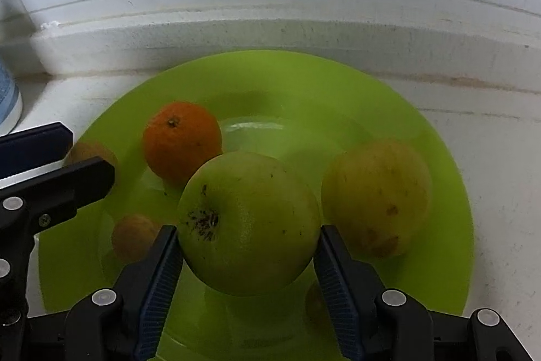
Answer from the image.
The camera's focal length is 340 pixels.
* **viewer distance to the yellow-green fruit at (x=376, y=196):** 11.6 centimetres
* **farthest of the green apple at (x=249, y=223) and the lime-green plate at (x=389, y=117):** the lime-green plate
* **the green apple at (x=249, y=223) breadth:** 4.7 centimetres
